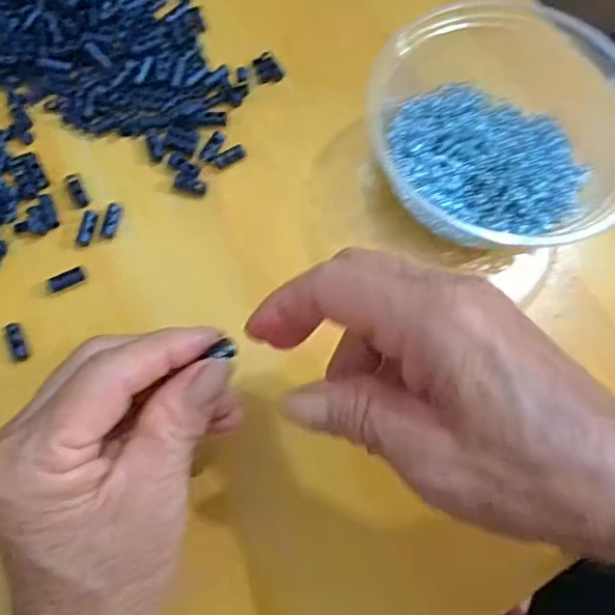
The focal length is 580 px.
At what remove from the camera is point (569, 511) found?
0.163 metres

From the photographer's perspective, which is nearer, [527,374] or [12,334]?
[527,374]

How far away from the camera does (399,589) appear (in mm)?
267

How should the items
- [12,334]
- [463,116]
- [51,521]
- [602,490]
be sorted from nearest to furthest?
[602,490] < [51,521] < [12,334] < [463,116]

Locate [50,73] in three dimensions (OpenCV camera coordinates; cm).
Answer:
(-15.0, -13.7, 32.3)

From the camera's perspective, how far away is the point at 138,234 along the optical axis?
0.993 ft

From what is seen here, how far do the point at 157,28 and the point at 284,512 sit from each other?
0.925 ft

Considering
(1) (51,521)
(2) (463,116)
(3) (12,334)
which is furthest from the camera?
(2) (463,116)

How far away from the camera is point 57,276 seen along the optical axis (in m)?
0.292

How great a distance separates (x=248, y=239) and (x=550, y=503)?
0.639 feet

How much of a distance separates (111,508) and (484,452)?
11.9 centimetres

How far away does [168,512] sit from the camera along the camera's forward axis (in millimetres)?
203

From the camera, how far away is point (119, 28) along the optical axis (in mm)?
331

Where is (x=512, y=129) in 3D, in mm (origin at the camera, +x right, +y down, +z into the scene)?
(113, -99, 312)

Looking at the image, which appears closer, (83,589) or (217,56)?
(83,589)

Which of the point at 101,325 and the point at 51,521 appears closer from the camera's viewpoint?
the point at 51,521

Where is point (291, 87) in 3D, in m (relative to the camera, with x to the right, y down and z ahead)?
(-0.010, -0.132, 0.335)

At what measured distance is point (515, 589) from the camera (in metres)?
0.265

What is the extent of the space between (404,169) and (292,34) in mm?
125

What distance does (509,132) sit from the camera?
310 millimetres

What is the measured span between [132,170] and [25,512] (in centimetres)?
18.9

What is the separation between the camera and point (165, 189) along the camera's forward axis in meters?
0.311

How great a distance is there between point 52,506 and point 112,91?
23.1 centimetres
